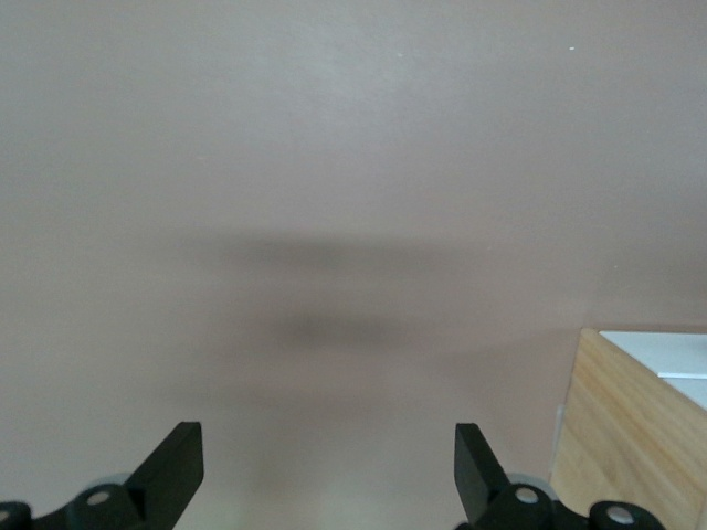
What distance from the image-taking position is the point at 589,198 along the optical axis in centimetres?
44.5

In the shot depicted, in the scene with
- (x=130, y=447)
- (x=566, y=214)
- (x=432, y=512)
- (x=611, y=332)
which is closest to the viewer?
(x=566, y=214)

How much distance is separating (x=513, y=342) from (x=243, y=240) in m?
0.321

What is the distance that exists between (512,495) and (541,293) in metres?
0.405

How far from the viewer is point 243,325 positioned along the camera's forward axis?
474 millimetres

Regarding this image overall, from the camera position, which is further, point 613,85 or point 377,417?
point 377,417

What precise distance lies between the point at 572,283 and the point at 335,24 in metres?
0.362

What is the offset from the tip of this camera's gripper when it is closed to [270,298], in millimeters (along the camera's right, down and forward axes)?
(-84, -31, 302)

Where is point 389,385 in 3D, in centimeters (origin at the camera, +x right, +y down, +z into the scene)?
(3.8, 13.5, 49.9)

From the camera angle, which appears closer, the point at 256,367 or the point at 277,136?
the point at 277,136

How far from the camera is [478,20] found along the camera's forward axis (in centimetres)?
39.6

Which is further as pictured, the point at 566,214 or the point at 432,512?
the point at 432,512

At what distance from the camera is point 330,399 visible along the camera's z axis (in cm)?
50.1

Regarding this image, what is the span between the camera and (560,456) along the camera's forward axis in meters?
0.520

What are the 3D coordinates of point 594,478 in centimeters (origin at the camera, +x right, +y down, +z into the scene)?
(25.2, 22.1, 44.9)

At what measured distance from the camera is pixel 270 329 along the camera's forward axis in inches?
18.74

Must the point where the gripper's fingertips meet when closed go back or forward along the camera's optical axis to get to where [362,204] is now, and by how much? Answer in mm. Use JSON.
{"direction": "forward", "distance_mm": 277}

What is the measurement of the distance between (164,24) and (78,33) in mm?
79

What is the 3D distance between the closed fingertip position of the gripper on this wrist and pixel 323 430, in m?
0.373

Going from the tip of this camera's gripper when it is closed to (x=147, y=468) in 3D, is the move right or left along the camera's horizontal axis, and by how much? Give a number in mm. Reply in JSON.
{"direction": "left", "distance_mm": 48}

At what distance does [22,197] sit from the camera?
429mm

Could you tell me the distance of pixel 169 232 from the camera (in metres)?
0.443

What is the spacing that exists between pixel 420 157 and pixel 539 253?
6.56 inches

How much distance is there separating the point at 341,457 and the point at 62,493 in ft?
1.146

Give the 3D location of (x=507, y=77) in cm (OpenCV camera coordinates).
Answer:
(14.5, -18.5, 41.0)

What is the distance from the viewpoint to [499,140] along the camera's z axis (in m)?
0.426

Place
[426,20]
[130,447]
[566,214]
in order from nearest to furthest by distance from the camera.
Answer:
1. [426,20]
2. [566,214]
3. [130,447]
